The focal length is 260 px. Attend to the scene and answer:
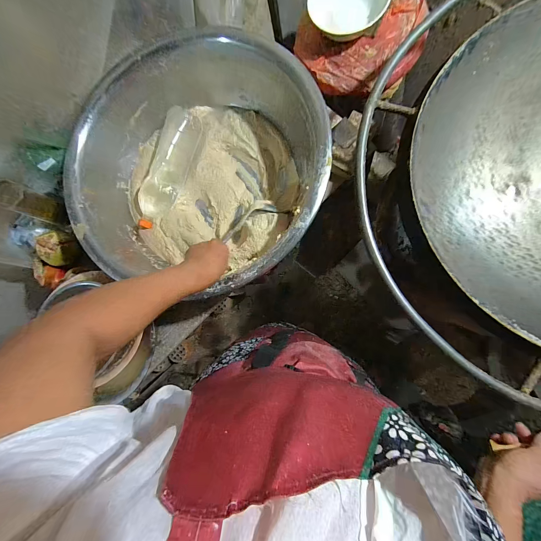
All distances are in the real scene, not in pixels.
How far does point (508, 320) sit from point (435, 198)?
22.6cm

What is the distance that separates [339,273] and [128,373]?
0.948 meters

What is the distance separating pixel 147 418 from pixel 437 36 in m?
1.359

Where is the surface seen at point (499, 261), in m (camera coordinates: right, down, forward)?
(0.373, -0.015, 0.421)

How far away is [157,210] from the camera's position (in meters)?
0.701

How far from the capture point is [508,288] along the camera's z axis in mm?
414

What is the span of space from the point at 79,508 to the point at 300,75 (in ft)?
2.180

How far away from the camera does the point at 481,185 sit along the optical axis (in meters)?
0.433

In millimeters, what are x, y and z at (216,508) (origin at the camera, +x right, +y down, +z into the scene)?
(-27, 120, 130)

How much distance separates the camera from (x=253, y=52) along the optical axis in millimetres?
581

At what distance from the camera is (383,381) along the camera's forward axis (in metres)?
1.185

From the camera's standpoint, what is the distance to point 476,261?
1.402 ft

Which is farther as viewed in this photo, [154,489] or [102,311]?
[102,311]

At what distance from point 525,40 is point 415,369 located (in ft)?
3.400

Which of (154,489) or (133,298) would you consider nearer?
(154,489)

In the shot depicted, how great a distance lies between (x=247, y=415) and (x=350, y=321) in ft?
3.819

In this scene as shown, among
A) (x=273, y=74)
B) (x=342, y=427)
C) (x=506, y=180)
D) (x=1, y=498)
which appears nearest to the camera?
(x=1, y=498)

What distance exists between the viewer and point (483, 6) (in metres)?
0.793

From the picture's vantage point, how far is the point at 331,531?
0.145 m

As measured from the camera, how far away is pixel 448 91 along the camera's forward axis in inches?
18.15

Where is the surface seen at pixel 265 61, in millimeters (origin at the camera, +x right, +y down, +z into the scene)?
(-12, -470, 583)

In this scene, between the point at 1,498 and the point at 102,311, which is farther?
the point at 102,311

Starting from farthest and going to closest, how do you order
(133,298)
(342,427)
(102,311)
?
(133,298) → (102,311) → (342,427)
